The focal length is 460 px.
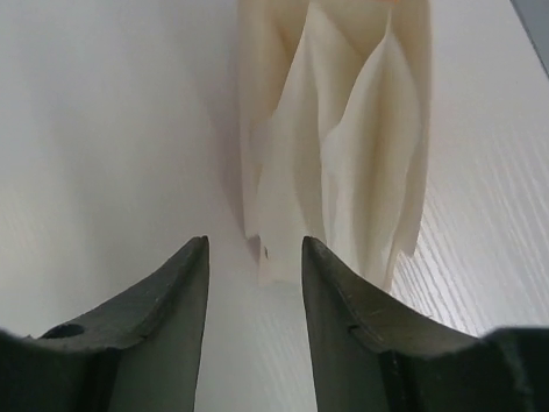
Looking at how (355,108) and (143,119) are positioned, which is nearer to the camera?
(355,108)

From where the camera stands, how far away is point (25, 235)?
274mm

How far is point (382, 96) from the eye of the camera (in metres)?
0.153

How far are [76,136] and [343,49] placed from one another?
0.189 meters

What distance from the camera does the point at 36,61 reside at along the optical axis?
0.273 meters

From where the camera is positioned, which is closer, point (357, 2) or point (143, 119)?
point (357, 2)

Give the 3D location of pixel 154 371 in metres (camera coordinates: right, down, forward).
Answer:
(-0.020, 0.027, 0.075)

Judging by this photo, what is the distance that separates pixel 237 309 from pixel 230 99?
4.75 inches

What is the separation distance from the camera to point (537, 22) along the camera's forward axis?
0.264m

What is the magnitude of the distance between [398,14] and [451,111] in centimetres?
12.9

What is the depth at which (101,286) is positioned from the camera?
270 millimetres

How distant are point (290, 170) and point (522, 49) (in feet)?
0.545

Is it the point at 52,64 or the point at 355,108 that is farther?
the point at 52,64

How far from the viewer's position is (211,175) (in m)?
0.263

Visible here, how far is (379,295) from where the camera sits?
0.097m

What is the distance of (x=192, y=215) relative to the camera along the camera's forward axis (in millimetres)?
264

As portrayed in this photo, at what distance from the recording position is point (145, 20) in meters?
0.266

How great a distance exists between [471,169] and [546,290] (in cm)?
7.5

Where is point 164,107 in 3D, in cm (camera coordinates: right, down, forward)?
(-6.5, -5.8, 26.5)

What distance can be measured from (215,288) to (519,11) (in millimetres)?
237

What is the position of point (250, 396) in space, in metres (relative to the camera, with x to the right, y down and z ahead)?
(-0.014, 0.109, 0.261)
